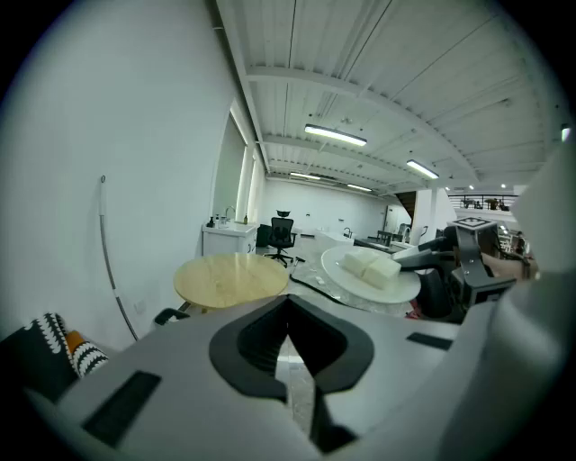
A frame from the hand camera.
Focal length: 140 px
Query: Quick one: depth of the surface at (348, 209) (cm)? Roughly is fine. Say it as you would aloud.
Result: Four hundred sixty-eight centimetres.
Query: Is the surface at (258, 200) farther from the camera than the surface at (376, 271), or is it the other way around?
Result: The surface at (258, 200).
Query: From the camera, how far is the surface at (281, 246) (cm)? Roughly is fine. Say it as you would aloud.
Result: Two hundred sixty-two centimetres.
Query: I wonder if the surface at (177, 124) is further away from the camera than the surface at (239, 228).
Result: No.
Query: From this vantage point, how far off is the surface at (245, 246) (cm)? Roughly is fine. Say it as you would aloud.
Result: One hundred forty-six centimetres.
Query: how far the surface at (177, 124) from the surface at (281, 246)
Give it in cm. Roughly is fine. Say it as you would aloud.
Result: Two hundred thirty-three centimetres.
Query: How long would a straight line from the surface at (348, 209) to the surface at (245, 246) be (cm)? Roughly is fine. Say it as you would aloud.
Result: Four hundred thirty-two centimetres.
